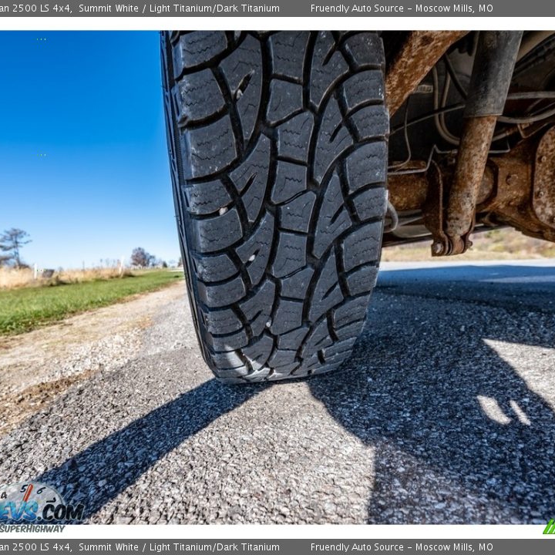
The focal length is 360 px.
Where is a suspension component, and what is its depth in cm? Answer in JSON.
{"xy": [477, 134], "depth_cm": 57.2}
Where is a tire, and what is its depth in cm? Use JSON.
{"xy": [278, 194], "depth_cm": 44.3}
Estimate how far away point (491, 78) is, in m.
0.512
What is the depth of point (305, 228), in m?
0.465
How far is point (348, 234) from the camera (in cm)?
48.0
